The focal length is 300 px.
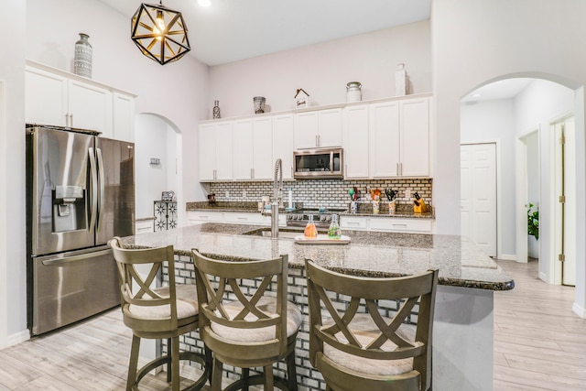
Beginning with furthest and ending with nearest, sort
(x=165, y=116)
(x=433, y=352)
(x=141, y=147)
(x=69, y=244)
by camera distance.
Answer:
(x=141, y=147) → (x=165, y=116) → (x=69, y=244) → (x=433, y=352)

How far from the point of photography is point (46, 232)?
261cm

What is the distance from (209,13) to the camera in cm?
376

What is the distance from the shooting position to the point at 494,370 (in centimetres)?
211

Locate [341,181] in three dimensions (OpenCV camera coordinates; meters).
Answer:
(0.72, -0.21, 4.52)

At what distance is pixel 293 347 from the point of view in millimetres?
1352

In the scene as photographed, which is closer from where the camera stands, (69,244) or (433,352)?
(433,352)

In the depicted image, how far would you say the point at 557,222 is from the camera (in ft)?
12.7

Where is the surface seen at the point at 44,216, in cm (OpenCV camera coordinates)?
(-212, 18, 258)

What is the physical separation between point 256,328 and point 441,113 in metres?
3.06

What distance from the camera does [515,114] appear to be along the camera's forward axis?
5277mm

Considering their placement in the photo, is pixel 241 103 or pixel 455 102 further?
pixel 241 103

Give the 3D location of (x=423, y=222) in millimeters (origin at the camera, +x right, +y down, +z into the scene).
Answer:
(1501, 306, 3486)

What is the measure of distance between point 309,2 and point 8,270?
3.99 metres

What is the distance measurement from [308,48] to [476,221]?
4.29 metres

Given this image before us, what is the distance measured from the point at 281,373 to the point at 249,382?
25 centimetres

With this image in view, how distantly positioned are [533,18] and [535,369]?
3164 millimetres

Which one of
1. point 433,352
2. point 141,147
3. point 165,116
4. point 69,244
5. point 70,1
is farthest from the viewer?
point 141,147

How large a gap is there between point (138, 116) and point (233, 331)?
5.19 m

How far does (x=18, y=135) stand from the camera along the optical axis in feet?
8.30

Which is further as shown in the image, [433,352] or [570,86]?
[570,86]

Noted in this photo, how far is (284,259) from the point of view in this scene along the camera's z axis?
118 cm

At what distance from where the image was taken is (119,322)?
116 inches
